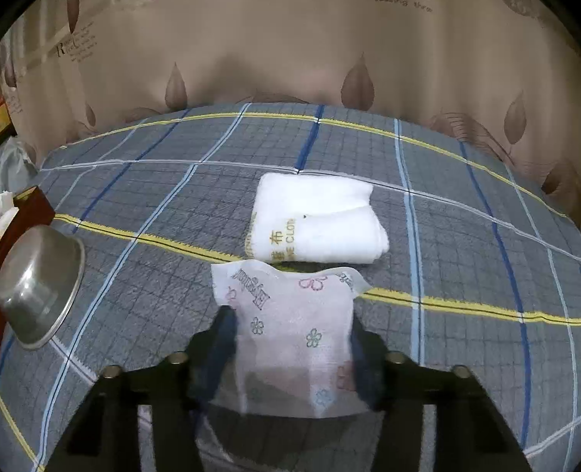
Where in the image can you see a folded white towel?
[319,221]

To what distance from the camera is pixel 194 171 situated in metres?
0.22

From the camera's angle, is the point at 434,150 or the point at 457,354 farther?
the point at 434,150

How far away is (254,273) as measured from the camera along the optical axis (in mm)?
124

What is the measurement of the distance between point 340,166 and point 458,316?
166 mm

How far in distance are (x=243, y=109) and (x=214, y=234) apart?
224 mm

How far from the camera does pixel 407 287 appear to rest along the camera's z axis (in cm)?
13.6

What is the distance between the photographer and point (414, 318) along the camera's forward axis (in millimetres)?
121

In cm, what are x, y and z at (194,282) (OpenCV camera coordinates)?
(-6.0, 2.9, 13.7)

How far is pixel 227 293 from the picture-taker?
122 mm

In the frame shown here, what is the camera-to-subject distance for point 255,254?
0.434 ft

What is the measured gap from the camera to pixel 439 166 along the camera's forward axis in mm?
232

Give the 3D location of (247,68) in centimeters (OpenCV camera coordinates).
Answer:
(-6.1, -24.3, 27.7)

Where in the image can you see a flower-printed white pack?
[292, 337]

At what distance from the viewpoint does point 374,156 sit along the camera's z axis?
23.8 cm

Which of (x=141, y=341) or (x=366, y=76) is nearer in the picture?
(x=141, y=341)

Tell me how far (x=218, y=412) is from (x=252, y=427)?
1.8 centimetres

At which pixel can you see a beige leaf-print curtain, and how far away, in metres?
(288,59), 0.261 metres

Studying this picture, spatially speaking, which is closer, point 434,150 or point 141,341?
point 141,341

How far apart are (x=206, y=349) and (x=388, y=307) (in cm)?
10.2
